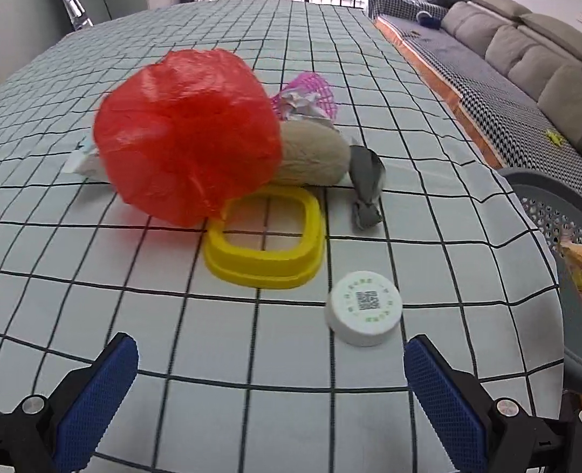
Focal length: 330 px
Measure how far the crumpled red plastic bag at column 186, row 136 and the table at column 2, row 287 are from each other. My estimate is 17.0 cm.
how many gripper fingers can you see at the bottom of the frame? Two gripper fingers are visible, one on each side.
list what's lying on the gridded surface A crumpled red plastic item, a yellow rounded ring-like piece, a white round cap, a beige rounded object, a dark grey crumpled piece, a pink mesh piece, and some shiny silvery and whitish wrapper-like bits.
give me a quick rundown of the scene A small pile of mixed items sits on a long surface with a white cover and dark grid lines, including something red and crinkly and a yellow ring-like piece. A white round cap lies apart from the pile, closer to the gripper. A cushioned bench runs along the right, with part of a grey perforated basket in front of it.
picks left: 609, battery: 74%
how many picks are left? There are 609 picks left.
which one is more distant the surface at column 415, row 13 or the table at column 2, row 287 The surface at column 415, row 13 is further away.
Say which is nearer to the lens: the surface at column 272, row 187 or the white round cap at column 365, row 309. The white round cap at column 365, row 309 is nearer.
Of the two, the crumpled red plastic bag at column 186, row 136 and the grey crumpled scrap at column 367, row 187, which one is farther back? The grey crumpled scrap, I'd say.
